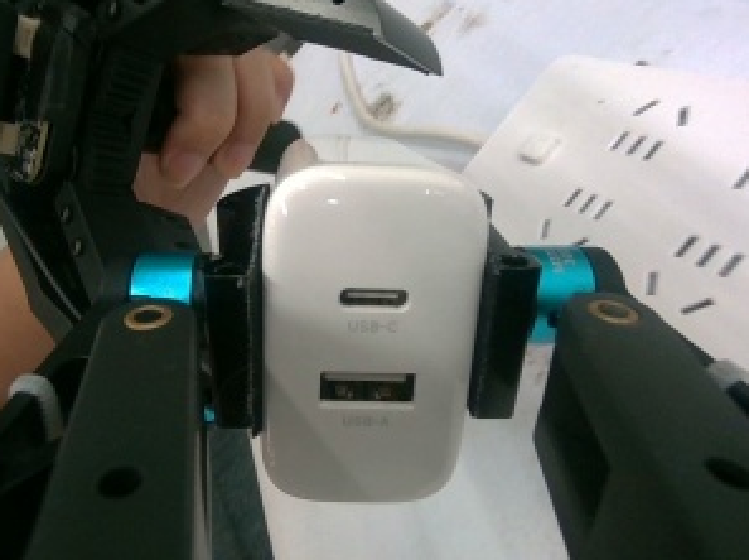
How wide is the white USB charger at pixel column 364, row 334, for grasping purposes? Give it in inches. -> 1.3in
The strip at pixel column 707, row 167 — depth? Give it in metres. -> 0.166m
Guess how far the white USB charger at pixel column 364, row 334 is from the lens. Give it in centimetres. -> 8.9cm
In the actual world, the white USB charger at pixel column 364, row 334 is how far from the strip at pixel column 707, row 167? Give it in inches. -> 5.6in
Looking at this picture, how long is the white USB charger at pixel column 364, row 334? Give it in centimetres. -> 5.9cm
